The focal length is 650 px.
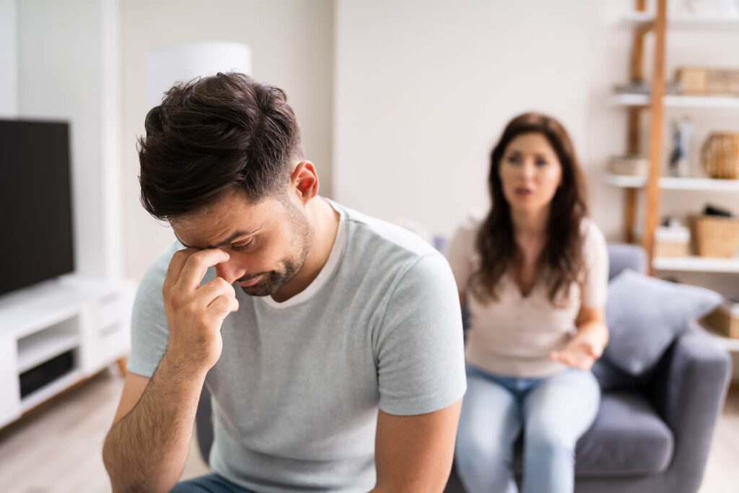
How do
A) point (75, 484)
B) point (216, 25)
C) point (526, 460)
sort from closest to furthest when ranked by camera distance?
point (526, 460) < point (75, 484) < point (216, 25)

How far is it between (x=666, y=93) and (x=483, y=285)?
5.51 feet

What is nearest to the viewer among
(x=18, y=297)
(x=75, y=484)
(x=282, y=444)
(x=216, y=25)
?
(x=282, y=444)

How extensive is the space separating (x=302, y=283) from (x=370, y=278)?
12 centimetres

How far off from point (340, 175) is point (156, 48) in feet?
3.41

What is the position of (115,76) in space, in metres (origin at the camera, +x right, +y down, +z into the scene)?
(-1.33, -0.89, 3.40)

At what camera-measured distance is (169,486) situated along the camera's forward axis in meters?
1.06

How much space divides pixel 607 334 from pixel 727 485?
88 cm

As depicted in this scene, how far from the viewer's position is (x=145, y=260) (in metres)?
3.63

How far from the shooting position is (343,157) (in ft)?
10.6

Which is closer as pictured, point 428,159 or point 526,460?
point 526,460

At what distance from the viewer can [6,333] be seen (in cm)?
239

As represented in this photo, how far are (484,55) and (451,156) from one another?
0.51 metres

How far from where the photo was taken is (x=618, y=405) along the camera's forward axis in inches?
78.2

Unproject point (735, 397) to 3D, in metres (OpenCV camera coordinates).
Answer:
(1.79, 0.74, 3.16)

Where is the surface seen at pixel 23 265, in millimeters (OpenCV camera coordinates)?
(-1474, 83, 2766)

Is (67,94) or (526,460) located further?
(67,94)

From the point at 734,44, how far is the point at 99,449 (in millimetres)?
3371

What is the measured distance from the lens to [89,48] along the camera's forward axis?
10.6 ft

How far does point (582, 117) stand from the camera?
3143mm

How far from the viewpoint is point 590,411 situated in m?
1.82

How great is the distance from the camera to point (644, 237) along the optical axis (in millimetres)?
2979

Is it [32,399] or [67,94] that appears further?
[67,94]
